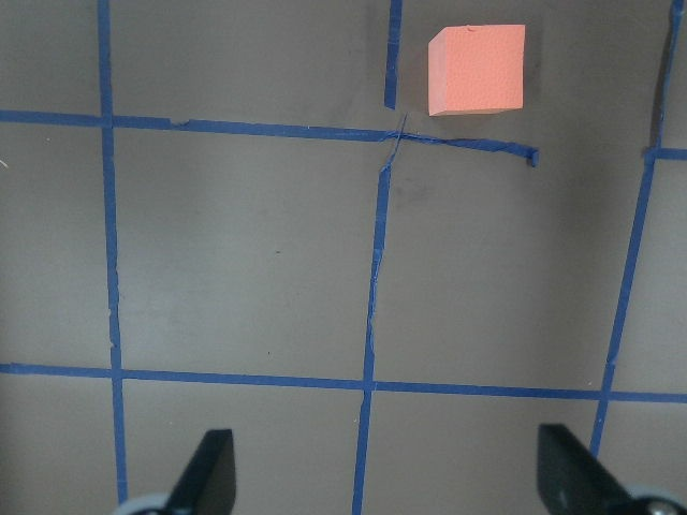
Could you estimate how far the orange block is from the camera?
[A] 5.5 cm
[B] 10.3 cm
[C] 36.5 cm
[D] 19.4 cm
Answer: [C]
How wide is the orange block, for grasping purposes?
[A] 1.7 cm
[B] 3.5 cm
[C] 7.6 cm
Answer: [C]
